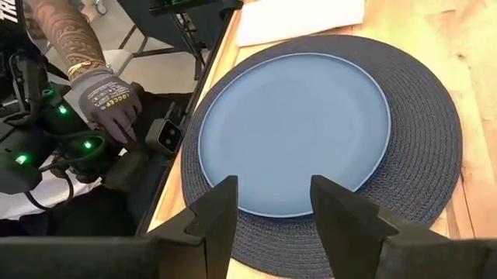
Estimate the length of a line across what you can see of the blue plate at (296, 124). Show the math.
True size ≈ 26.4 cm
Edge pixels: (205, 178), (380, 90)
Apparent size = √((380 - 205)² + (178 - 90)²) = 196 px
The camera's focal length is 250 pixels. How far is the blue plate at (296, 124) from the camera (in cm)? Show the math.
Depth = focal length × true size / apparent size = 250 × 26.4 / 196 = 33.7 cm
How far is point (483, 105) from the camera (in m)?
0.29
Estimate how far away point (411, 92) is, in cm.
33.0
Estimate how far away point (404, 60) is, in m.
0.36
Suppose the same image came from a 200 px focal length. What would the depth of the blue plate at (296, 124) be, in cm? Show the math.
Depth = focal length × true size / apparent size = 200 × 26.4 / 196 = 26.9 cm
